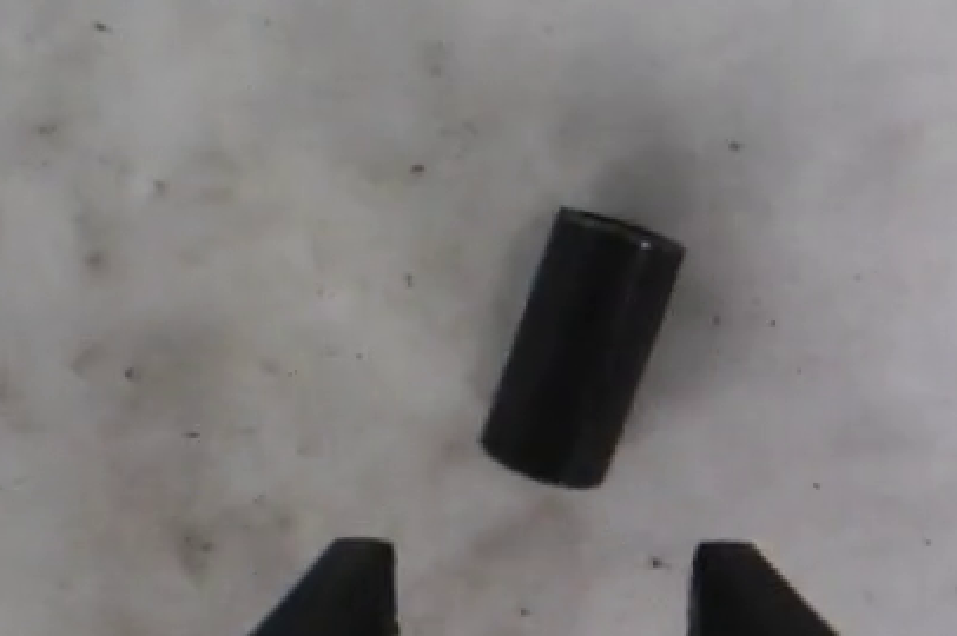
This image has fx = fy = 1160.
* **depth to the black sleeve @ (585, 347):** 14 centimetres.
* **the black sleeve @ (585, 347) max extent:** 3 centimetres.
